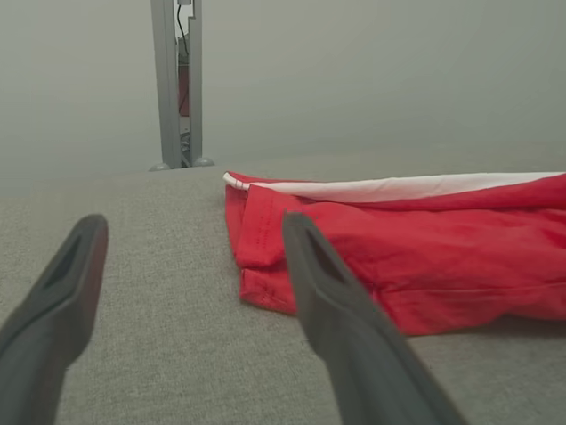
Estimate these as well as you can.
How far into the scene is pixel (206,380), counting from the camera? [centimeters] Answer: 21.3
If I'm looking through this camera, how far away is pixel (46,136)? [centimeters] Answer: 62.2
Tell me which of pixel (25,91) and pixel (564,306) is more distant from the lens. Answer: pixel (25,91)
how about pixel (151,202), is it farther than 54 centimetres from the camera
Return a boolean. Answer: False
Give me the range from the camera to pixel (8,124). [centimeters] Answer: 59.3
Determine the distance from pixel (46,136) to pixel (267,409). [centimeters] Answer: 58.7
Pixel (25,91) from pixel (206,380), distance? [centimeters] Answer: 56.3
